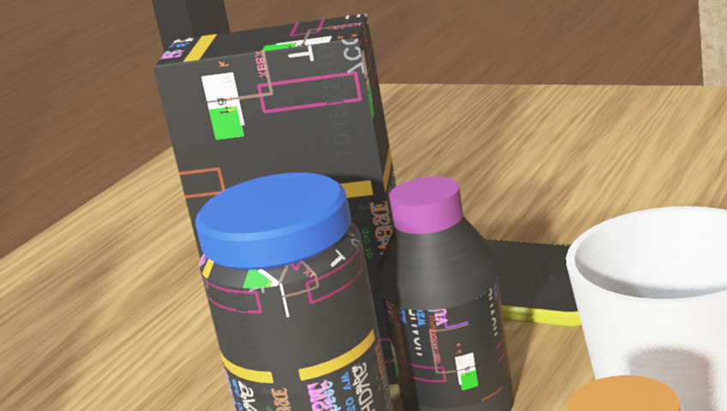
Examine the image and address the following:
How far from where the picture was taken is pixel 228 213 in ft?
1.528

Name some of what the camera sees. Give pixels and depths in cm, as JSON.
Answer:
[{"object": "bottle", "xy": [443, 304], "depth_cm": 51.6}]

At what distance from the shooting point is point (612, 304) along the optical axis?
0.433 metres

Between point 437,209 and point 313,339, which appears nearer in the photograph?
point 313,339

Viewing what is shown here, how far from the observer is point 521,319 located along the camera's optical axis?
0.623m

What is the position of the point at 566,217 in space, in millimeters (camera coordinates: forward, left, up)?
(727, -120, -7)

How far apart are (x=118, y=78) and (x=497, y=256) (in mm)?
3123

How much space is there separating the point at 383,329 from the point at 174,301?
17.9 cm

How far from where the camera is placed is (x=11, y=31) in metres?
4.490

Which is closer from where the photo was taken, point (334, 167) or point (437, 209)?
point (437, 209)

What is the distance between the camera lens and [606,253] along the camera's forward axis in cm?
48.6

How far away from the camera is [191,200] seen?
0.559 m

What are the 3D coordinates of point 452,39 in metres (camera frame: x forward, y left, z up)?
(3.452, -0.249, 0.465)

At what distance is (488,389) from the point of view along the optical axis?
53.8cm

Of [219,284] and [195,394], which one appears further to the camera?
[195,394]

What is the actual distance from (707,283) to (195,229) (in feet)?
0.748

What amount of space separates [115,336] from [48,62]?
11.315 ft

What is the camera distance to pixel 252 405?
47.7 centimetres
